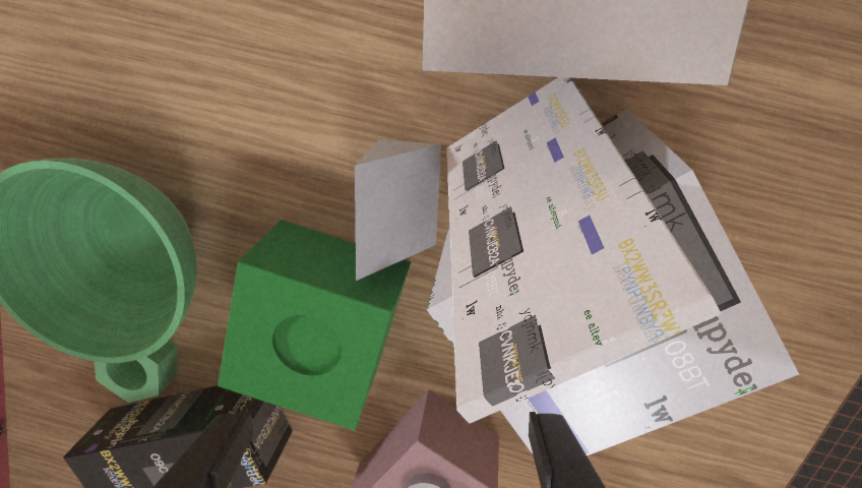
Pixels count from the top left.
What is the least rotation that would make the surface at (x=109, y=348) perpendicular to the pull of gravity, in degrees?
81 degrees.
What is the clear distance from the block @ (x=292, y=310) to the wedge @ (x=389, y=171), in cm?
0.6 cm.
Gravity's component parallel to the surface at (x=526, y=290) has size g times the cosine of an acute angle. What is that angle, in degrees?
12 degrees.
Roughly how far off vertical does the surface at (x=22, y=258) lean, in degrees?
22 degrees.
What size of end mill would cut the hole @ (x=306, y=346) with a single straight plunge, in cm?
3.3 cm.
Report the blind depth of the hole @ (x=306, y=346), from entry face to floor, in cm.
0.3 cm.
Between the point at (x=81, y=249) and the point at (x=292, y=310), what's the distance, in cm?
13.8 cm.
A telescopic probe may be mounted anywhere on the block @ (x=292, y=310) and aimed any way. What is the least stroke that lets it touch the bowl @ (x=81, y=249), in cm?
2.2 cm.
